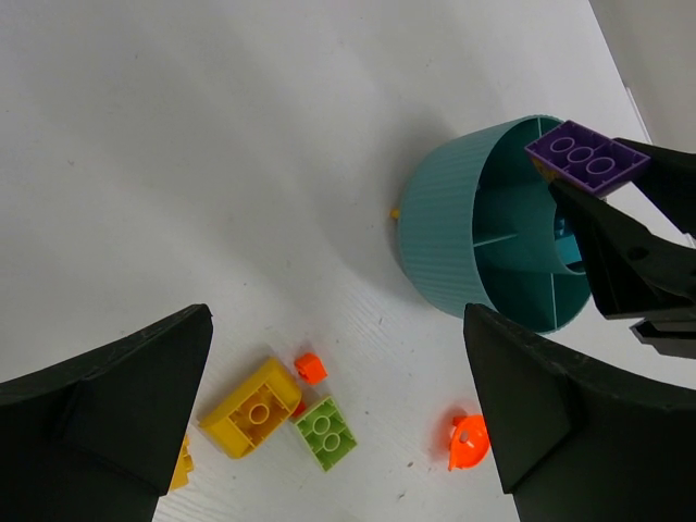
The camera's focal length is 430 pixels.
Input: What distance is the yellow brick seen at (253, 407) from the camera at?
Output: ~26.6cm
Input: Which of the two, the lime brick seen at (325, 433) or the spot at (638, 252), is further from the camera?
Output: the lime brick seen at (325, 433)
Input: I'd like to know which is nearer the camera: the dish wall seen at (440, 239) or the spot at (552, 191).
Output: the spot at (552, 191)
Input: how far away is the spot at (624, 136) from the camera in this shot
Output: ~50.5cm
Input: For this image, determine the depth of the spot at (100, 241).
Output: ~23.7cm
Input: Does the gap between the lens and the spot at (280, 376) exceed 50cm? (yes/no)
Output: no
